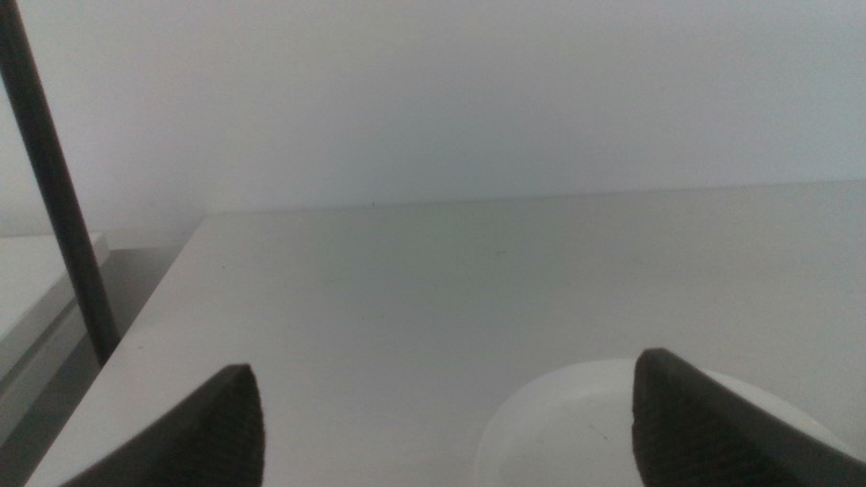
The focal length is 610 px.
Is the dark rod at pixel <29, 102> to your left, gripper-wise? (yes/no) Yes
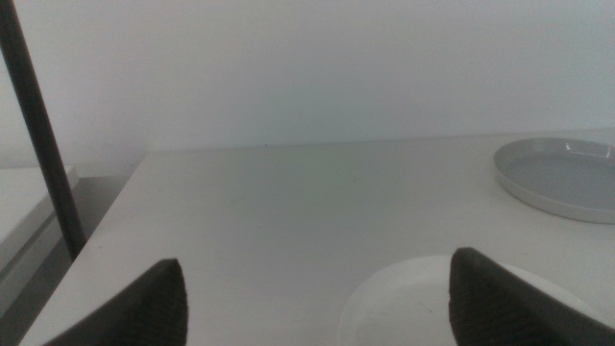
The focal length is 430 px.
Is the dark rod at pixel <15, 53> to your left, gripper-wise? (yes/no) Yes
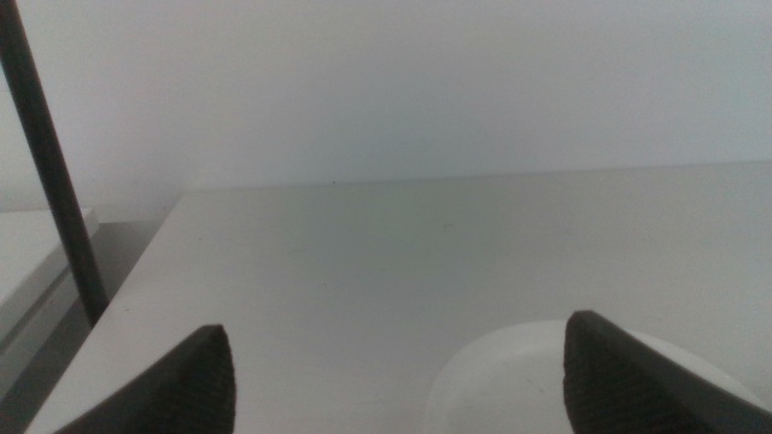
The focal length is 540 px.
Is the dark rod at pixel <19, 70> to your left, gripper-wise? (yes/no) Yes
